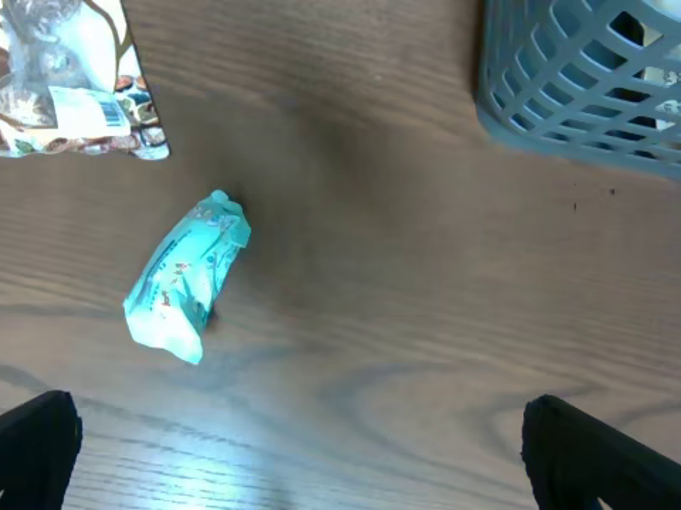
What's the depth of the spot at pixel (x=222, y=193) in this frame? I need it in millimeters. Around 347 millimetres.
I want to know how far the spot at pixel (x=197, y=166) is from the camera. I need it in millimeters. Roughly 354 millimetres.
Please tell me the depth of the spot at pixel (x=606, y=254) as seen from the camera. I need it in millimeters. About 401 millimetres from the camera.
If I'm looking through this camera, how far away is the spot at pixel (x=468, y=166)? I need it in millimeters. Around 395 millimetres.
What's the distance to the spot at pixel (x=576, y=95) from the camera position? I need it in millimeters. The spot at pixel (x=576, y=95) sits about 293 millimetres away.
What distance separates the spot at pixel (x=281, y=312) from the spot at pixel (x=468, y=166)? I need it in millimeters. Around 198 millimetres.
